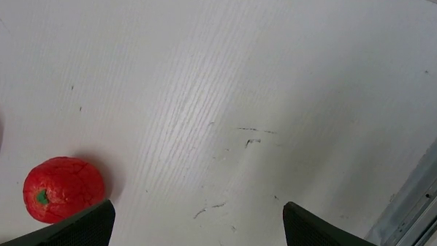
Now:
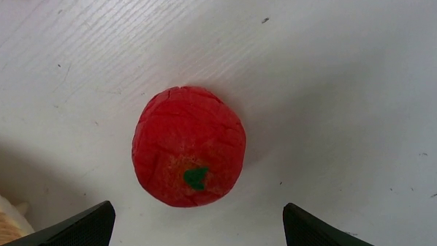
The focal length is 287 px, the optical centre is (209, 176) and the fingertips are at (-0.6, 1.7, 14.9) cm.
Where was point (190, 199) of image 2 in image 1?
[49, 212]
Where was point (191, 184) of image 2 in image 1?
[42, 202]
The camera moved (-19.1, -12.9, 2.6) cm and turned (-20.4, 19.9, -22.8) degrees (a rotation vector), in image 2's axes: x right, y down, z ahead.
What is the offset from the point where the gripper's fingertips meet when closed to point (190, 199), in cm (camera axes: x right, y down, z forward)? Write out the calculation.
In image 1: (49, 212)
Lens distortion: small
With the camera's turn undone = (49, 212) rotated by (20.4, -19.9, 22.8) degrees = (-118, -16)
Parallax in x = -118 - 190 = -308 px
Pixels from centre = -118 - 209 = -327 px
Depth = (focal length × move right - pixels from centre × move ahead) / parallax = (287 × (-19.1) - (-327) × 2.6) / (-308) = (-5481.7 - (-850.2)) / (-308) = -4631.5 / (-308) = 15.0 cm
Right of the camera = (x - centre x) × depth / focal length = (190 - 209) × 15.0 / 287 = -1.0 cm
Down from the camera = (y - centre y) × depth / focal length = (199 - 176) × 15.0 / 287 = 1.2 cm
From the fingertips = (right, down, depth) - fingertips = (-1.0, 1.2, 15.0) - (-0.6, 1.7, 14.9) = (-0.4, -0.5, 0.1) cm
Would the fingertips close on that exact spot? yes
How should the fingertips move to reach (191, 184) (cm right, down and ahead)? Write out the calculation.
In image 1: (42, 202)
Lens distortion: small
With the camera's turn undone = (42, 202) rotated by (20.4, -19.9, 22.8) degrees = (-130, -37)
Parallax in x = -130 - 191 = -321 px
Pixels from centre = -130 - 209 = -339 px
Depth = (focal length × move right - pixels from centre × move ahead) / parallax = (287 × (-19.1) - (-339) × 2.6) / (-321) = (-5481.7 - (-881.4)) / (-321) = -4600.3 / (-321) = 14.3 cm
Right of the camera = (x - centre x) × depth / focal length = (191 - 209) × 14.3 / 287 = -0.9 cm
Down from the camera = (y - centre y) × depth / focal length = (184 - 176) × 14.3 / 287 = 0.4 cm
From the fingertips = (right, down, depth) - fingertips = (-0.9, 0.4, 14.3) - (-0.6, 1.7, 14.9) = (-0.3, -1.3, -0.6) cm
Would the fingertips close on that exact spot? maybe
